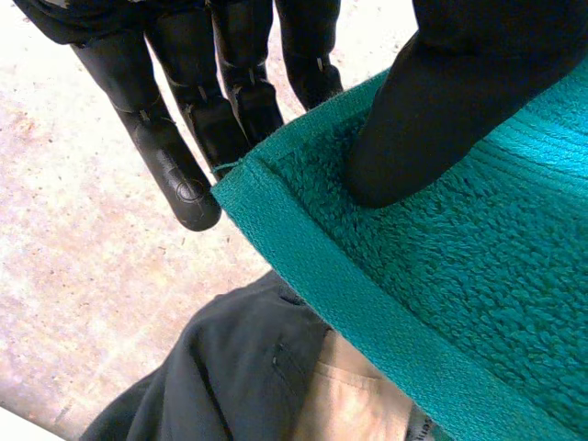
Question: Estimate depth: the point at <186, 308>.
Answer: 54.1 centimetres

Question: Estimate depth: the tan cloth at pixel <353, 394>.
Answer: 20.1 centimetres

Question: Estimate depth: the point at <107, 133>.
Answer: 50.1 centimetres

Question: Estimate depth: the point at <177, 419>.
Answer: 15.7 centimetres

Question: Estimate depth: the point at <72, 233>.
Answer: 49.8 centimetres

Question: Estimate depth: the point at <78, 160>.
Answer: 49.4 centimetres

